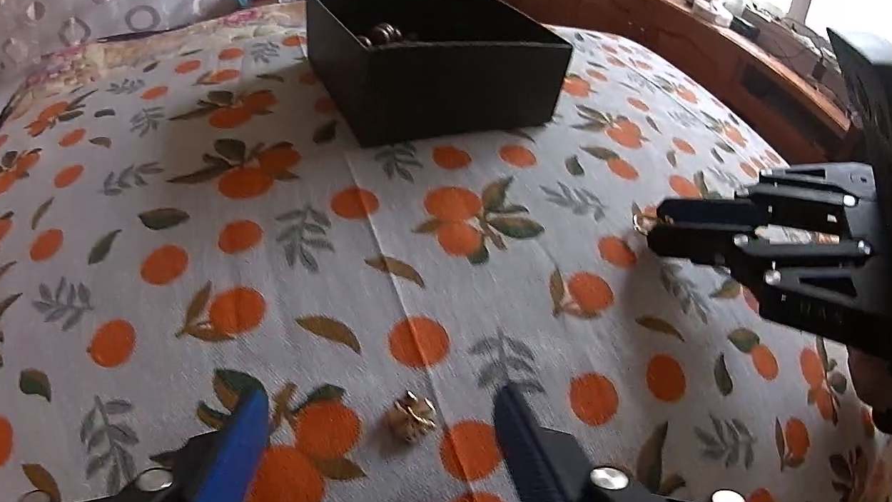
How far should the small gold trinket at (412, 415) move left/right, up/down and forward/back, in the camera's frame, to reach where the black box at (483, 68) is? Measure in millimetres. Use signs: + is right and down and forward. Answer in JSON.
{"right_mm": 43, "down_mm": -150, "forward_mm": 71}
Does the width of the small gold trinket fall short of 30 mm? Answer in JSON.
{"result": true}
